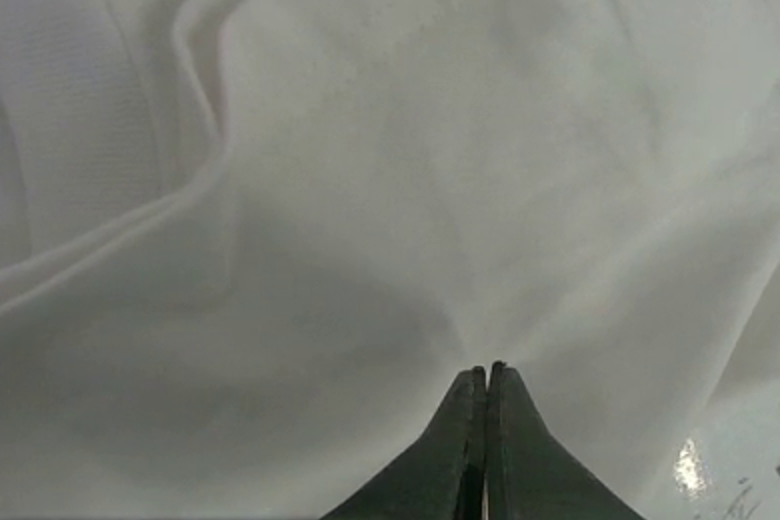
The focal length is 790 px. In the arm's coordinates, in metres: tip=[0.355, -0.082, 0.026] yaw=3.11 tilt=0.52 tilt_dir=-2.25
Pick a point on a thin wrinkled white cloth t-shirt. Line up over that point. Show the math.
Thin wrinkled white cloth t-shirt: pixel (615, 99)
Going straight down, the gripper lands at: (465, 349)
Gap right in the picture ≈ 0.028 m
Gap up in the picture ≈ 0.050 m
Picture right, in the arm's axes = (cos(yaw), sin(yaw)) = (cos(3.11), sin(3.11)) = (-1.000, 0.032)
Picture up, in the arm's axes = (-sin(yaw), cos(yaw)) = (-0.032, -1.000)
Move = gap right * picture right + gap up * picture up = 0.028 * (-1.000, 0.032) + 0.050 * (-0.032, -1.000) = (-0.030, -0.049) m
New position = tip + move = (0.355, -0.082) + (-0.030, -0.049) = (0.325, -0.131) m
Length of the move = sqrt((-0.030)^2 + (-0.049)^2) = 0.057 m
Lined up before the move (within 0.02 m)? 0.057 >= 0.02, so no
